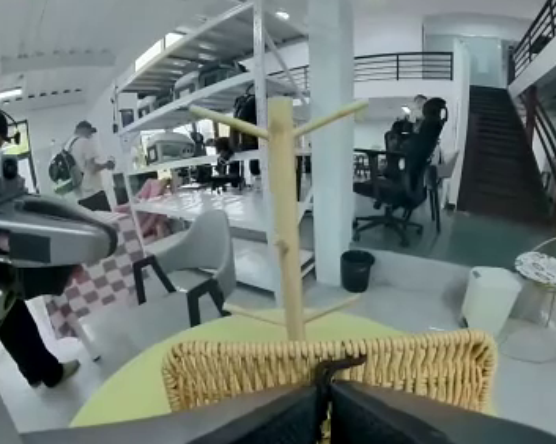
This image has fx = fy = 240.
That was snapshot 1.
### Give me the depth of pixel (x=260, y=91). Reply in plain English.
I'd estimate 4.1 feet.

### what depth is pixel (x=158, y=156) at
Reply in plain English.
Pixel (x=158, y=156) sits about 6.5 feet away.

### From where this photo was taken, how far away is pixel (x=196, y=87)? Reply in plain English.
It's roughly 5.6 feet from the lens.

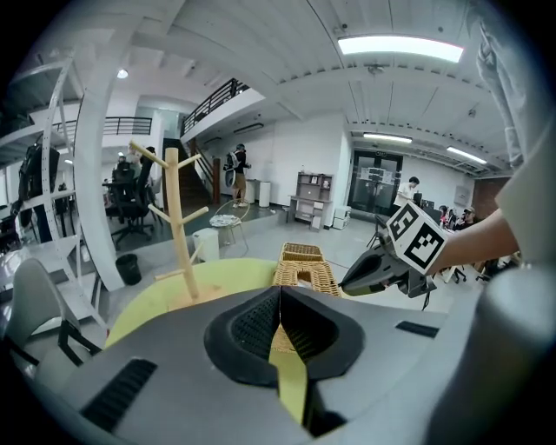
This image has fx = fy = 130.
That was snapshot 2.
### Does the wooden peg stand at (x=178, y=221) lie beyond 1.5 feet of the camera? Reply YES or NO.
NO

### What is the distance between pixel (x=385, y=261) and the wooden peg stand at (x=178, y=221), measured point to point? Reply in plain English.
The distance is about 1.2 feet.

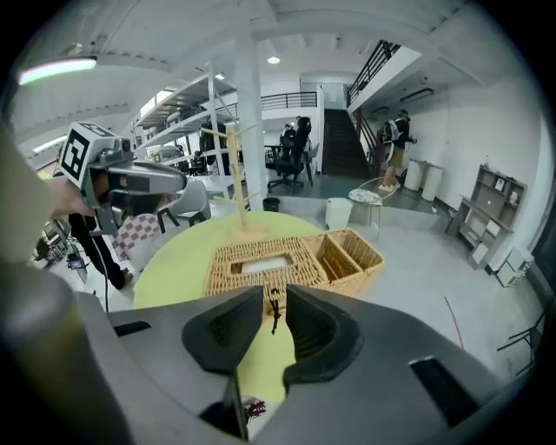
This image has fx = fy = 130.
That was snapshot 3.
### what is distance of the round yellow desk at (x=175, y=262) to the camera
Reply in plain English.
Roughly 1.1 feet from the viewpoint.

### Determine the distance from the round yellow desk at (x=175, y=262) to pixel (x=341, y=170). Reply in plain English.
It's about 12.4 feet.

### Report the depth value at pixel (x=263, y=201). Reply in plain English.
The depth is 6.5 feet.

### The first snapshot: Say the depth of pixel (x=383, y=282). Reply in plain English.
Roughly 5.6 feet.

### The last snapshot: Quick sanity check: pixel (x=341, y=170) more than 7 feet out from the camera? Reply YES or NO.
YES

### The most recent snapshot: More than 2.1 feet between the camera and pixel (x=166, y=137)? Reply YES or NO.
YES

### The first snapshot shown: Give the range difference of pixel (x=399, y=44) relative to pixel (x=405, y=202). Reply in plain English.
by 11.8 feet

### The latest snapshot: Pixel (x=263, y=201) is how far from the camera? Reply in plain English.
6.4 feet, roughly.

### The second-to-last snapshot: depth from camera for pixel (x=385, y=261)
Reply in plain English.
I'd say 0.6 feet.

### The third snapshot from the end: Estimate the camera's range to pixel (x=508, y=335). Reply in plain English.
Somewhere near 3.0 feet.

